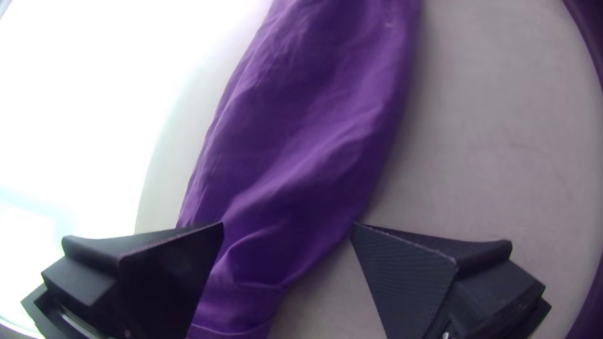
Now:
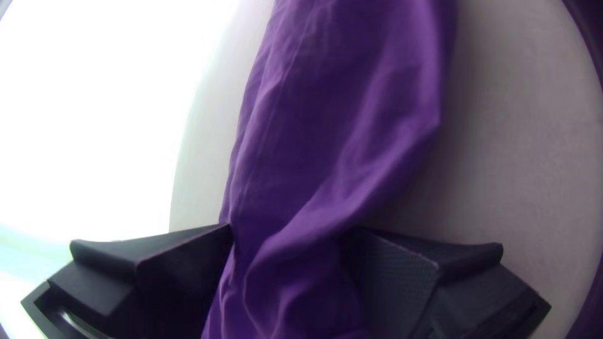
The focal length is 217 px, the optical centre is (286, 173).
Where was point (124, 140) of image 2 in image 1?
[141, 118]
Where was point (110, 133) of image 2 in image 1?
[129, 109]
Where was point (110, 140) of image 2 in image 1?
[127, 116]
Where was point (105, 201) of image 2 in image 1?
[113, 170]
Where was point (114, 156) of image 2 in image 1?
[128, 131]
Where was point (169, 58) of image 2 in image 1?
[195, 55]
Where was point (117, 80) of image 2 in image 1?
[143, 62]
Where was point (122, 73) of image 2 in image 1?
[148, 57]
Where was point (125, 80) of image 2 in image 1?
[151, 64]
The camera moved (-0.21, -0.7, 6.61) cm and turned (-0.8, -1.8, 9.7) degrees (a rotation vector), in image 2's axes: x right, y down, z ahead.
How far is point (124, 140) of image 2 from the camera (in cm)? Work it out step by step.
In image 1: (141, 118)
Lens distortion: too large to triangulate
Depth ≈ 39.7 cm
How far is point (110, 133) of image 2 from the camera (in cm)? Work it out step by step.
In image 1: (129, 109)
Lens distortion: too large to triangulate
Depth ≈ 37.1 cm
